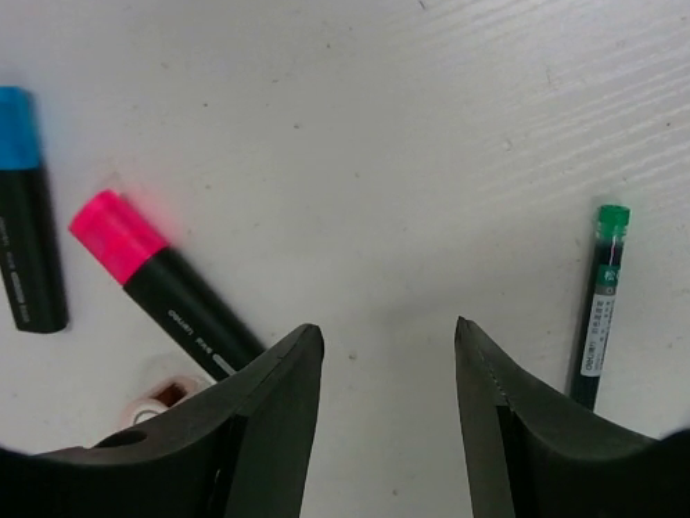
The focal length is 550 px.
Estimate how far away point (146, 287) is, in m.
0.214
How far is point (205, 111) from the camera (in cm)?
20.6
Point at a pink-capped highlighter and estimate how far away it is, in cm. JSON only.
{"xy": [132, 251], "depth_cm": 21.2}
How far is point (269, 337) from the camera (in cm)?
22.6
